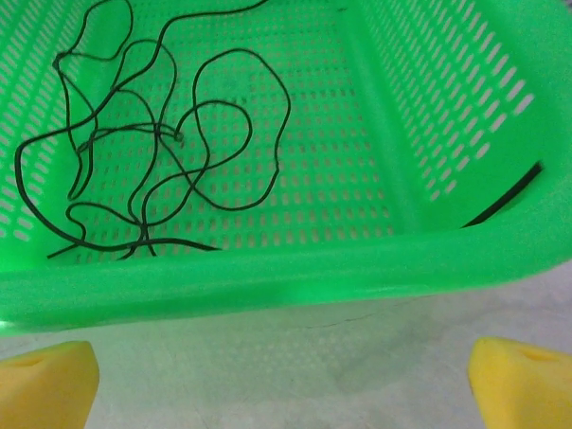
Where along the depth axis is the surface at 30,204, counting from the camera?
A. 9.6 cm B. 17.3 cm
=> B
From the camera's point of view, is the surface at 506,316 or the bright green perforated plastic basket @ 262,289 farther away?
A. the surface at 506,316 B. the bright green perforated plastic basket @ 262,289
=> A
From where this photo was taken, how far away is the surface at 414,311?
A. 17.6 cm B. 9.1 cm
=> A
